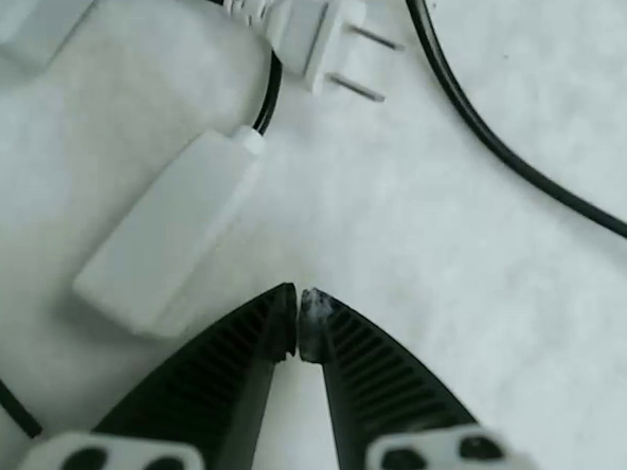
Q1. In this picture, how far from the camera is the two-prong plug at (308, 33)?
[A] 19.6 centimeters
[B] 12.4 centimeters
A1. B

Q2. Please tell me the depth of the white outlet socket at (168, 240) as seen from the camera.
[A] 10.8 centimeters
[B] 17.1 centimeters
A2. A

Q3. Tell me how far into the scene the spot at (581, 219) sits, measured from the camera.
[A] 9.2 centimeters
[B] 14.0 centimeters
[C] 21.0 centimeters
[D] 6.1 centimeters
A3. B

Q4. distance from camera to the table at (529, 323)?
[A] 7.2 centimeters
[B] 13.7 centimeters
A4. B

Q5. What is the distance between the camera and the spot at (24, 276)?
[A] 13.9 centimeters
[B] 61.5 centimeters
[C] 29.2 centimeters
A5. A

